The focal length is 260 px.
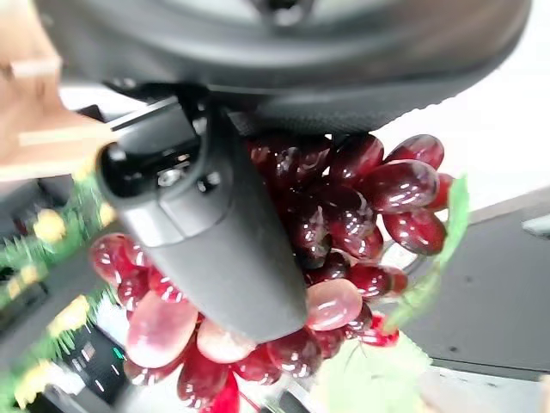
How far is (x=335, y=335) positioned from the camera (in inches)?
4.44

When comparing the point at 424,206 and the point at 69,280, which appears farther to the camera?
the point at 69,280

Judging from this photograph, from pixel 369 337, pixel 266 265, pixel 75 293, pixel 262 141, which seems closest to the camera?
pixel 266 265

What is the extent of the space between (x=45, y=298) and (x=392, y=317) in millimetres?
297

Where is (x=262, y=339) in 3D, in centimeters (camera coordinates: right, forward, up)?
(-0.4, 8.6, -4.1)

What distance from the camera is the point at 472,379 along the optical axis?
1.424 feet

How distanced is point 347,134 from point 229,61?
6.6cm

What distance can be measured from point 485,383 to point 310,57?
586 mm

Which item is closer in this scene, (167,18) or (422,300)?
(167,18)

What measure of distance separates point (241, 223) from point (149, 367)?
77 millimetres

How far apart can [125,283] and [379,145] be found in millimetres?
122

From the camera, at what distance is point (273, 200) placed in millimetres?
100

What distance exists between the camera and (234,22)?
1.60 inches

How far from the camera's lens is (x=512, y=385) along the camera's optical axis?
378 millimetres

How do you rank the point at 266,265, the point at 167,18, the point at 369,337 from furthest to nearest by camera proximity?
1. the point at 369,337
2. the point at 266,265
3. the point at 167,18

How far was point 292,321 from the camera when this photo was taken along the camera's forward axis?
0.278ft

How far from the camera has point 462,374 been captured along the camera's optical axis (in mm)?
447

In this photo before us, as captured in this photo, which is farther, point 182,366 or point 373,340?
point 373,340

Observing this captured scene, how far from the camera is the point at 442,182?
11.9cm

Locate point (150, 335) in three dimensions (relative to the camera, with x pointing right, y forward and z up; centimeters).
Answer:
(-4.5, 9.5, -4.4)

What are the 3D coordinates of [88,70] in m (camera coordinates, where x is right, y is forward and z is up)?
(-0.035, 0.049, 0.027)

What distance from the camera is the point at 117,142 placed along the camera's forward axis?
0.055 m

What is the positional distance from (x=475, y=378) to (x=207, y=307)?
0.560 metres
